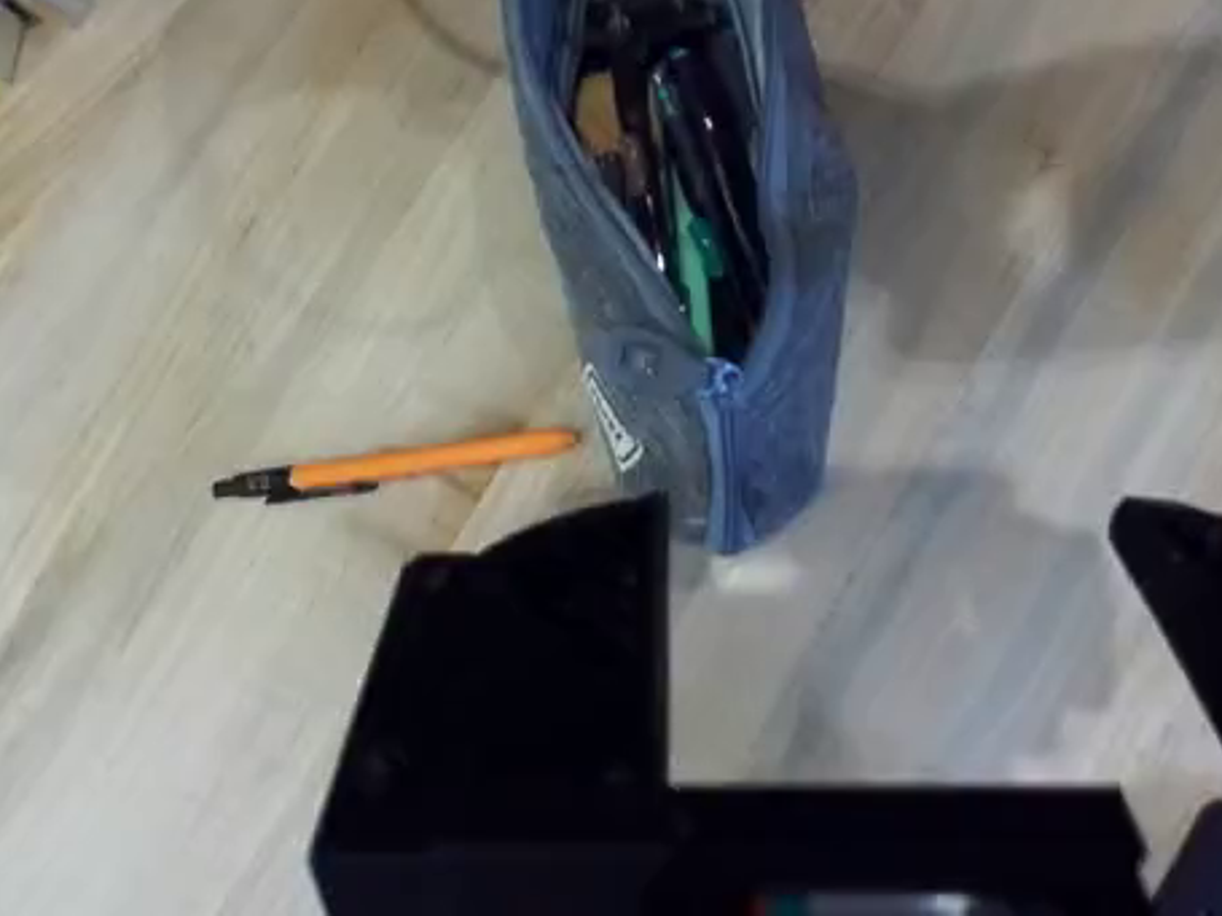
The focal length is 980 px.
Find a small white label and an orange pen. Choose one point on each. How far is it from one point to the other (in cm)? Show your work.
Small white label: at (621, 444), depth ≈ 34.3 cm
Orange pen: at (337, 476), depth ≈ 38.3 cm
Difference across the image ≈ 11.4 cm
Depth difference = 38.3 − 34.3 = 4.0 cm
Total distance = √(difference across the image² + depth difference²) = √(11.4² + 4.0²) = 12.1 cm
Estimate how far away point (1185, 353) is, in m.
0.374
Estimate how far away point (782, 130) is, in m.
0.317
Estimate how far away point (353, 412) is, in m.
0.395
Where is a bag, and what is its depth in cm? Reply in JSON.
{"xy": [713, 423], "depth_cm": 29.9}
